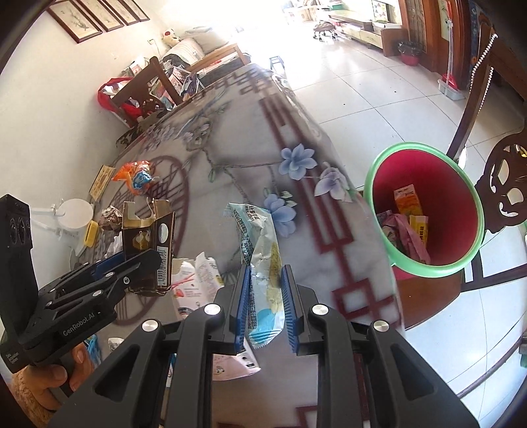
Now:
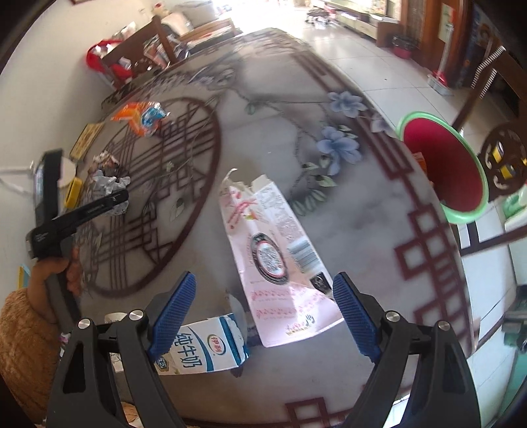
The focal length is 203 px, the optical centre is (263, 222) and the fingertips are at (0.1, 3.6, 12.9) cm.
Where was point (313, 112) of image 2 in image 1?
[261, 177]
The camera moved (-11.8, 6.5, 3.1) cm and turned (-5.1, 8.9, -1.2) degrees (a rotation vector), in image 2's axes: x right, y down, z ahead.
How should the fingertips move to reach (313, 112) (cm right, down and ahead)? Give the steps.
Match in image 1: (261, 177)
Lens distortion: too large to triangulate
Depth by eye ≈ 25.4 cm
Right of the camera ≈ 7.1 cm
Down from the camera ≈ -15.7 cm
Offset = (right, down, depth) - fingertips = (7.1, -15.7, 25.4) - (0.1, 3.6, 12.9) = (7.0, -19.3, 12.5) cm
Is that point where the fingertips would close? no
